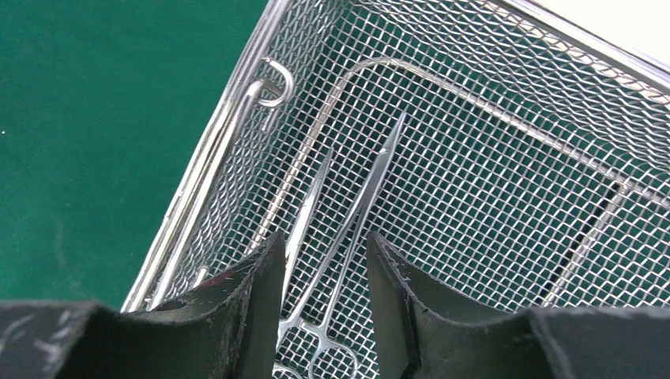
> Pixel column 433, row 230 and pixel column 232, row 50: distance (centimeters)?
I'd say 15 cm.
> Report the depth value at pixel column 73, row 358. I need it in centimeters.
It's 3 cm away.
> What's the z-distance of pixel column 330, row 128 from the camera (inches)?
Looks like 7 in.
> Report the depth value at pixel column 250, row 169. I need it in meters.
About 0.18 m from the camera.
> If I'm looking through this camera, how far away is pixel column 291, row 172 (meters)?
Looks like 0.19 m.
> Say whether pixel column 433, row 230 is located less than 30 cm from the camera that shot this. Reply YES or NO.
YES
